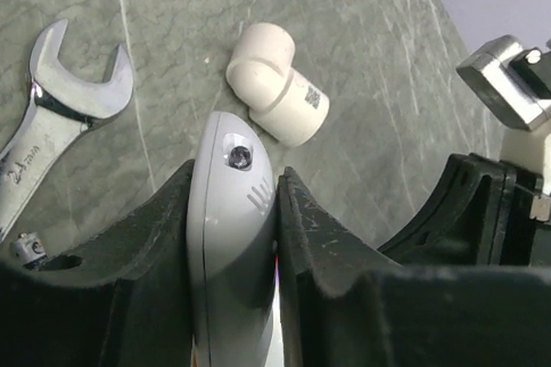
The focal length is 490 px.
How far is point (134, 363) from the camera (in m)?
0.07
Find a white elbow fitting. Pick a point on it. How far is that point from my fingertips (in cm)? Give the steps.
Where the fingertips would meet: pixel (242, 175), depth ~ 14.9 cm
White elbow fitting: pixel (277, 86), depth ~ 26.4 cm
Forward = object depth - fingertip depth = 26.4 - 14.9 = 11.5 cm
Right of the fingertips ~ 1.4 cm
Down from the fingertips ~ -3.4 cm
Straight-line distance = sqrt(forward**2 + right**2 + down**2) = sqrt(11.5**2 + 1.4**2 + (-3.4)**2) = 12.1 cm
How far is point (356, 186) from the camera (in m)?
0.33
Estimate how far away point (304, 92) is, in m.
0.27
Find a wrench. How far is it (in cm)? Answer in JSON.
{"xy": [39, 144], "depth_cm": 19.2}
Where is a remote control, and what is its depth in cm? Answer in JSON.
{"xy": [232, 239], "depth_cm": 10.5}
